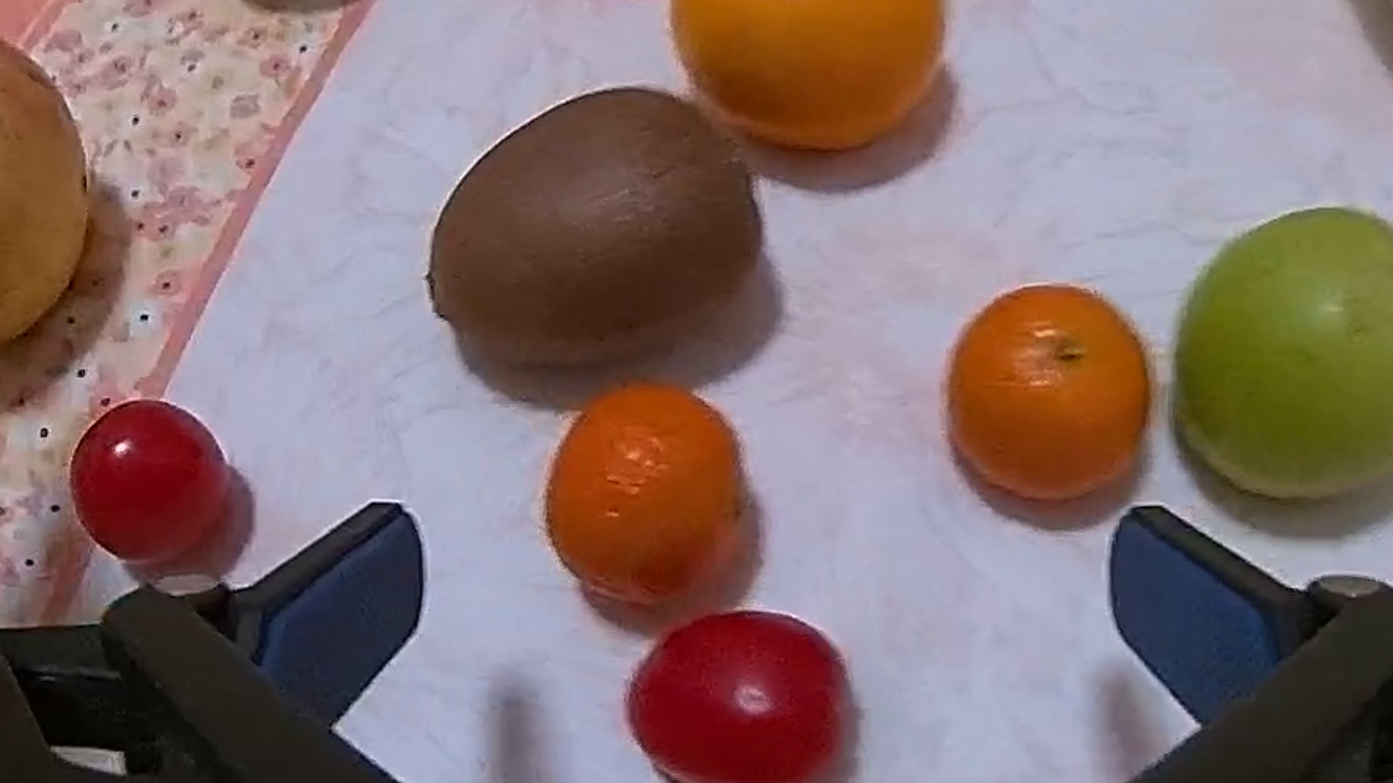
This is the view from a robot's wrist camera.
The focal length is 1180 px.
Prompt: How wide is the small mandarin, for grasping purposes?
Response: ~1.3 inches

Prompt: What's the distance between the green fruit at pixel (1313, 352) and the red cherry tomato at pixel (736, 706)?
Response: ~4.2 inches

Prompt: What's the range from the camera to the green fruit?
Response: ~7.0 inches

